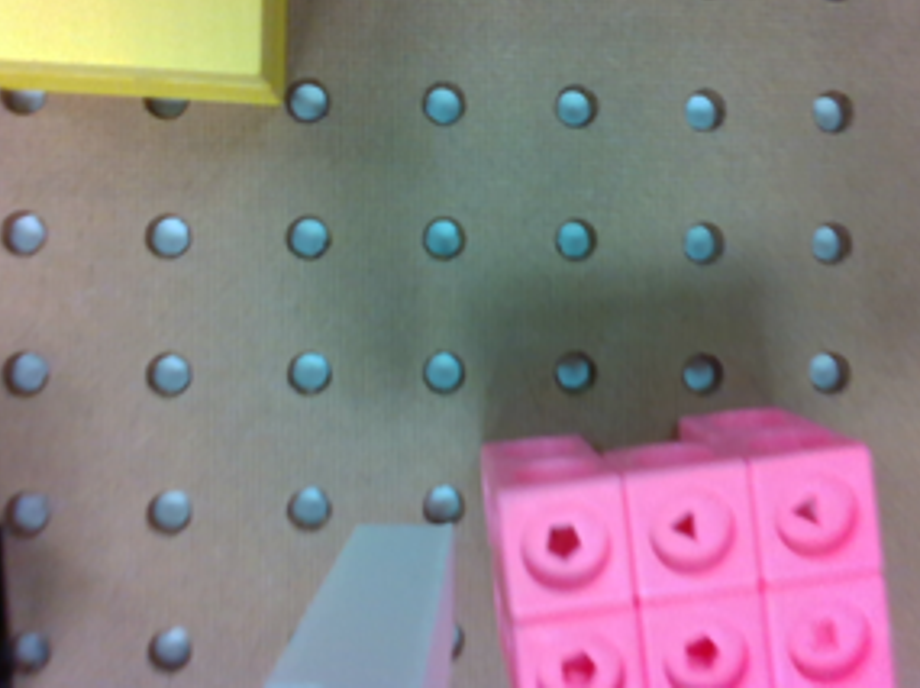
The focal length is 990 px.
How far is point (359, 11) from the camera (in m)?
0.186
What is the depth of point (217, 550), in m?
0.186
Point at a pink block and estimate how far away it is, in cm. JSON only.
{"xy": [828, 628], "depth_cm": 15.8}
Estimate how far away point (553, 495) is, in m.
0.152
